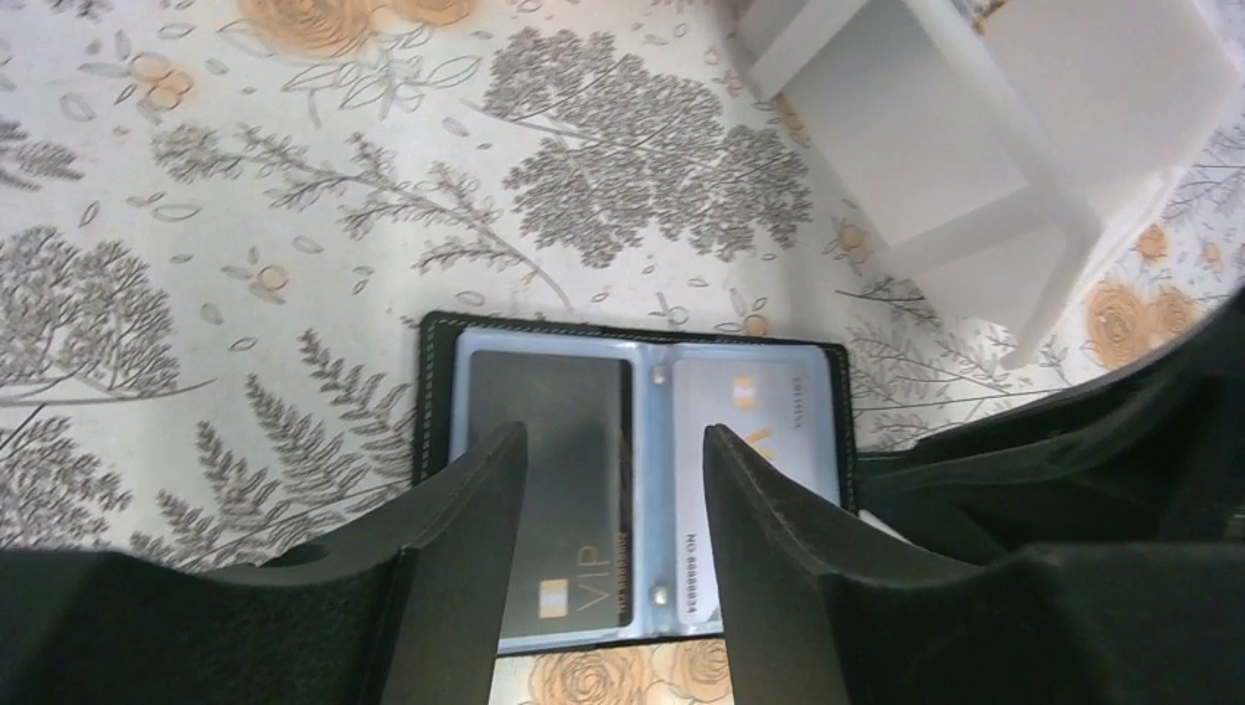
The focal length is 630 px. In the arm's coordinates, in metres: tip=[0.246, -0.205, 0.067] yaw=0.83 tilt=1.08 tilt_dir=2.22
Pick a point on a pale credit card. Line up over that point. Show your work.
Pale credit card: at (745, 395)
Where the gripper would land: (566, 446)
Gap right in the picture ≈ 0.062 m
Gap up in the picture ≈ 0.018 m
Picture right, in the arm's axes = (cos(yaw), sin(yaw)) = (cos(0.83), sin(0.83)) = (0.675, 0.738)
Picture up, in the arm's axes = (-sin(yaw), cos(yaw)) = (-0.738, 0.675)
Move = gap right × picture right + gap up × picture up = 0.062 × (0.675, 0.738) + 0.018 × (-0.738, 0.675) = (0.029, 0.058) m
Target = tip + move = (0.246, -0.205) + (0.029, 0.058) = (0.275, -0.147) m
Distance to move = √(0.029² + 0.058²) = 0.065 m
Already lined up (within 0.02 m)? 0.065 ≥ 0.02, so no
